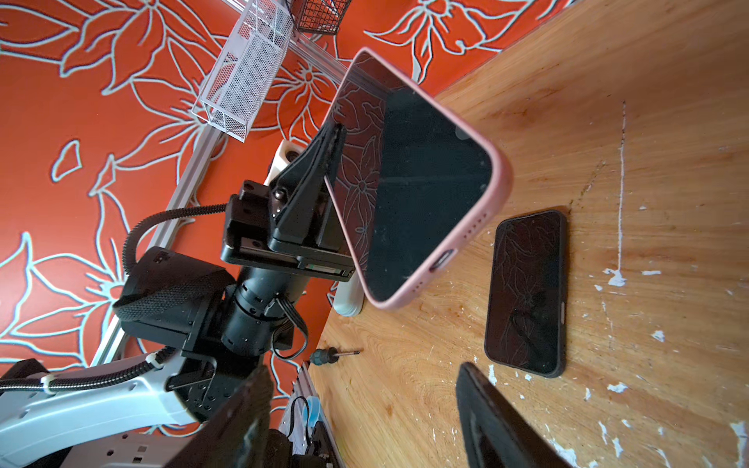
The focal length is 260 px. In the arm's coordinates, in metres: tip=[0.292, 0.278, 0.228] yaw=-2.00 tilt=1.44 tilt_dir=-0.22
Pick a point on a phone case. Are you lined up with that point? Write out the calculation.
Phone case: pixel (474, 231)
Where the gripper would land, going straight down: (646, 458)
Gap right in the picture ~ 0.054 m (measured in the arm's xy plane; from this camera angle, the point appears left of the landing spot)
Gap up in the picture ~ 0.028 m
Picture right, in the arm's axes = (cos(yaw), sin(yaw)) = (cos(-2.00), sin(-2.00)) = (-0.416, -0.909)
Picture up, in the arm's axes = (-sin(yaw), cos(yaw)) = (0.909, -0.416)
Move = gap right * picture right + gap up * picture up = 0.054 * (-0.416, -0.909) + 0.028 * (0.909, -0.416) = (0.003, -0.061) m
Target = tip + move = (0.292, 0.278) + (0.003, -0.061) = (0.295, 0.217) m
Length of the move = sqrt(0.003**2 + (-0.061)**2) = 0.061 m
Lined up (within 0.02 m)? 0.061 >= 0.02, so no
